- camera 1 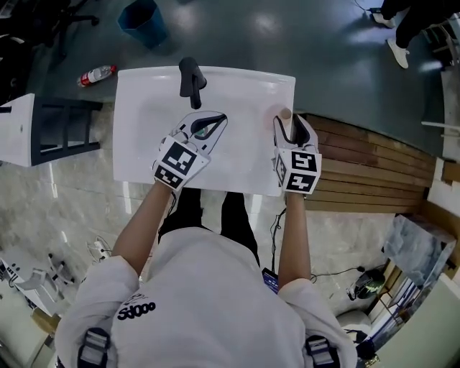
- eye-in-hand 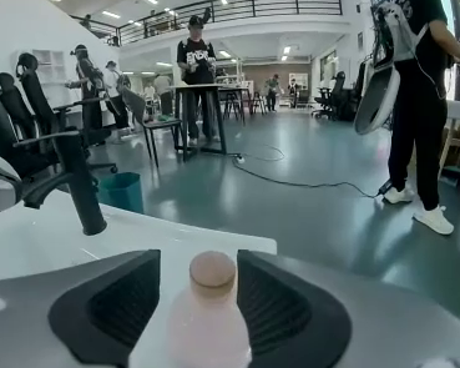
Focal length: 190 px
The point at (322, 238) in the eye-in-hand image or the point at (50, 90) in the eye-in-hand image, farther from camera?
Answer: the point at (50, 90) in the eye-in-hand image
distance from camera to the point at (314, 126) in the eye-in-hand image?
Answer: 3.48 m
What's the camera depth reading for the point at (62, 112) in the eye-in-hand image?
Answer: 1.27 m
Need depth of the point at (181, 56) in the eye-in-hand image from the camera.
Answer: 1.93 m
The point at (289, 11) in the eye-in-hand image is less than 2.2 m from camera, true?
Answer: no
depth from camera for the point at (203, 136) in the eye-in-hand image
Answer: 2.66 m
